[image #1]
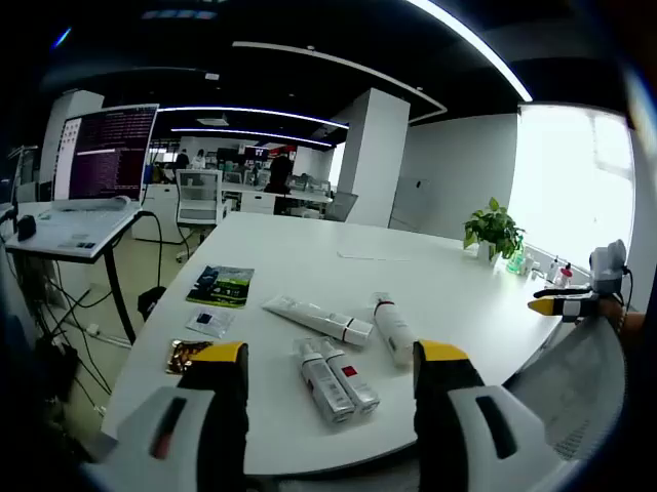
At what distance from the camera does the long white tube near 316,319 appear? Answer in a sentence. Its depth is about 331mm.
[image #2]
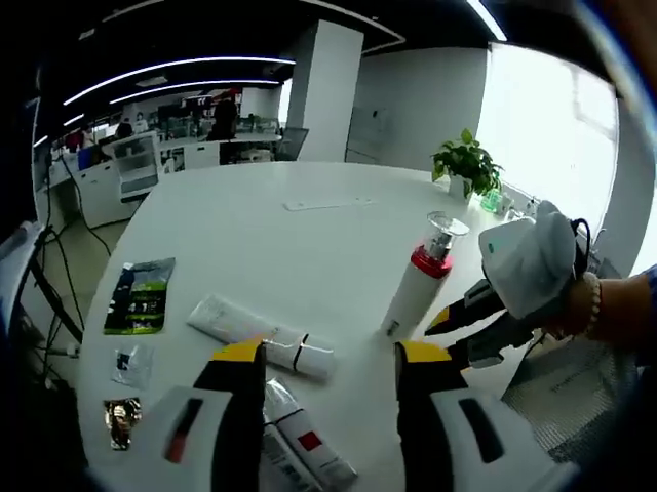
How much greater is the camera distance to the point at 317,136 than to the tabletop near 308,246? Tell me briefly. by 2326mm
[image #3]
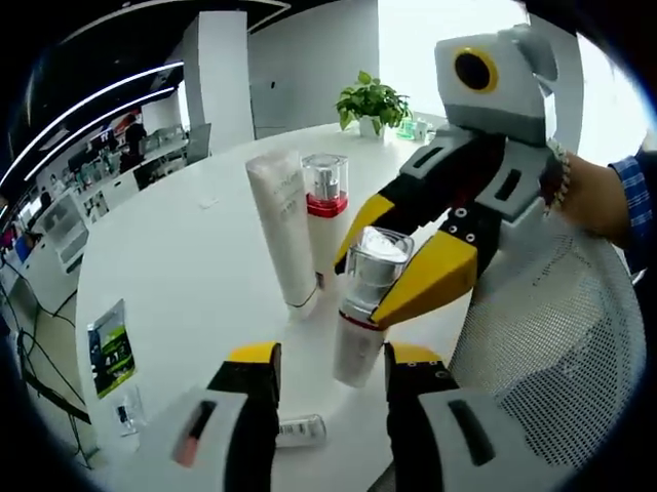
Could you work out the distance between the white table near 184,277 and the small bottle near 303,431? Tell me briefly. ~293mm
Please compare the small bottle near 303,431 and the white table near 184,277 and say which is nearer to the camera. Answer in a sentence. The small bottle is closer to the camera.
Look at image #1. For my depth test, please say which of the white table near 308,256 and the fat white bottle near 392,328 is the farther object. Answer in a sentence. The farther one is the white table.
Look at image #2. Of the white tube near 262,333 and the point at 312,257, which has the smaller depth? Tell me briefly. The white tube near 262,333, by the look of it.
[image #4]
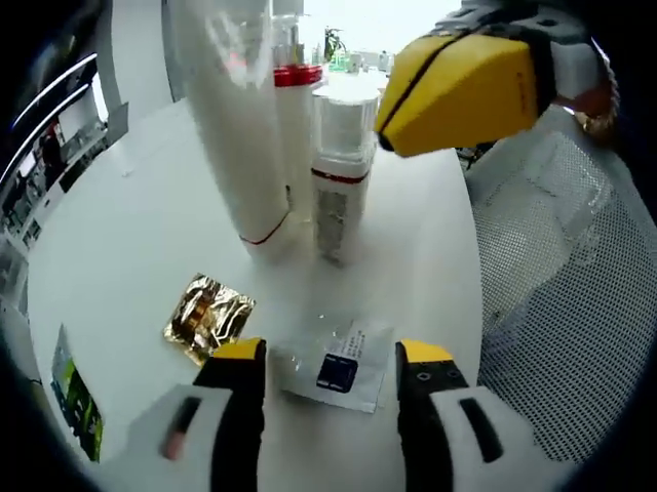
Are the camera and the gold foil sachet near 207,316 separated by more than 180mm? nope
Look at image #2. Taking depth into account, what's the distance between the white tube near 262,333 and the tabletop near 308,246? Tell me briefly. Looks like 222mm.
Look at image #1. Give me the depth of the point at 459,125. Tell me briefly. 2777mm.
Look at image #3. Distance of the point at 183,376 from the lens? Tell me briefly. Close to 171mm.
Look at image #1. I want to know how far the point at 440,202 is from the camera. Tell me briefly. Close to 3152mm.
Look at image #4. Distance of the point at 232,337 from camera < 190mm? yep
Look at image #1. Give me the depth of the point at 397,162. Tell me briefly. Roughly 3126mm from the viewpoint.
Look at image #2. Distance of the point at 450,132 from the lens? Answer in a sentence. That's 2194mm.
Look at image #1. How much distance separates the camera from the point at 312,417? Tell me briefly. About 180mm.
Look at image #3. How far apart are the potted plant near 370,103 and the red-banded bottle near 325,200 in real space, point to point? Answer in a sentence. It comes to 963mm.
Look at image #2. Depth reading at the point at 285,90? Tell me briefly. 4166mm or so.
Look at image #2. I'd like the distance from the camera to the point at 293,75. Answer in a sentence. That's 2561mm.
